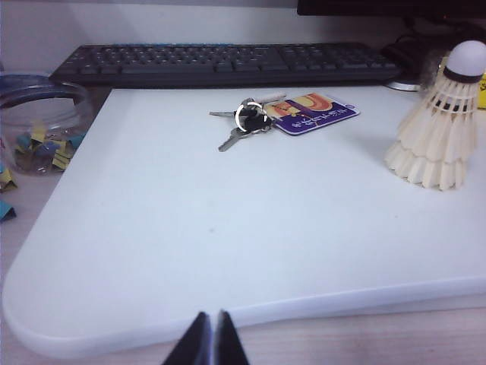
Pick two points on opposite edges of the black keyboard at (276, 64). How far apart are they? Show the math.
True size: about 43.3 cm
Edge pixels: (59, 66), (395, 64)
Size in the image = sqrt((395 - 59)^2 + (66 - 64)^2) = 336 px
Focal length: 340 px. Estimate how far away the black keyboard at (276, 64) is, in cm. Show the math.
Distance = focal length * true size / size in the image = 340 * 43.3 / 336 = 43.8 cm
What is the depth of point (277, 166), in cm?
30.9
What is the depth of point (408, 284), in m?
0.211
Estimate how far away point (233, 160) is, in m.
0.314
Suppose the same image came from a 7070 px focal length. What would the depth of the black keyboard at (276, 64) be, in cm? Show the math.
Distance = focal length * true size / size in the image = 7070 * 43.3 / 336 = 911.1 cm
